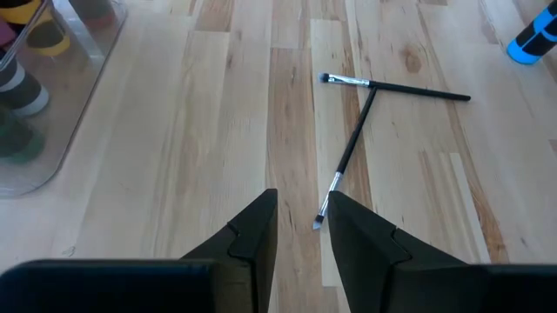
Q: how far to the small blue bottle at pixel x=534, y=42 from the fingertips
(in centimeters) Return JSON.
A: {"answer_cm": 34.3}
